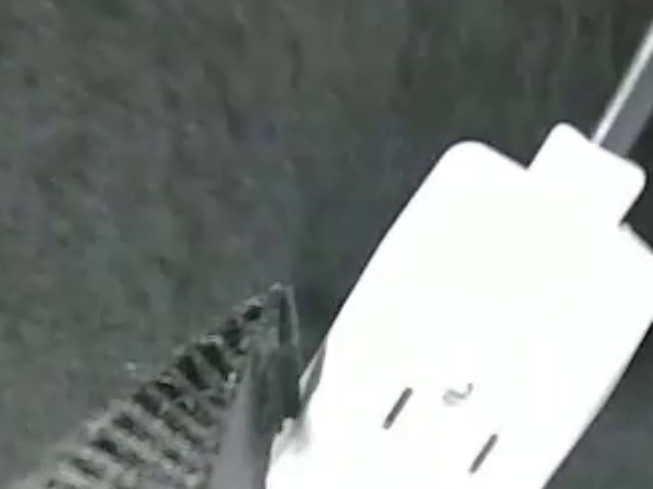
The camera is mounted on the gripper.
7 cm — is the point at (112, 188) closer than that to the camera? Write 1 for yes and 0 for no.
0
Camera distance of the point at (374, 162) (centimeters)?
11.7 cm.
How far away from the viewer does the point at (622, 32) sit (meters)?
0.106 m.
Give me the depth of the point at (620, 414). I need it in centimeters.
12.6 cm.
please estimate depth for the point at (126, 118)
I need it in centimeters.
11.9 cm.
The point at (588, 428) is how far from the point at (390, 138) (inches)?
2.0 in.
